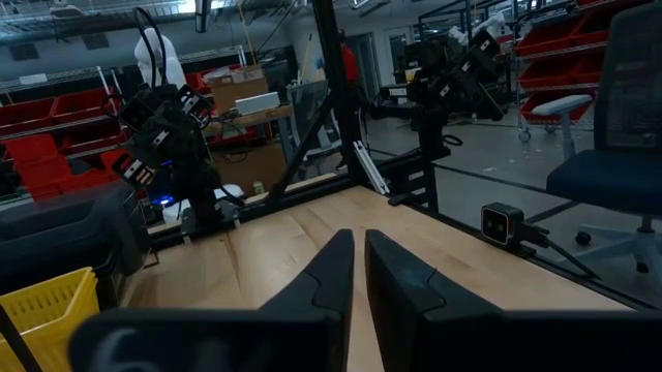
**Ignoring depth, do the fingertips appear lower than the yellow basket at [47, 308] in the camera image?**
No.

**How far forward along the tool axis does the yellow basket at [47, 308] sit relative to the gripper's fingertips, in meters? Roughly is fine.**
~0.19 m.

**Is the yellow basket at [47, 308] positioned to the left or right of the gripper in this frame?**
Left.

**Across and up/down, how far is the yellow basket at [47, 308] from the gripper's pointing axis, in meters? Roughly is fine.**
0.31 m to the left / 0.18 m down.

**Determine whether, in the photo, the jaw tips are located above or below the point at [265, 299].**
Above.

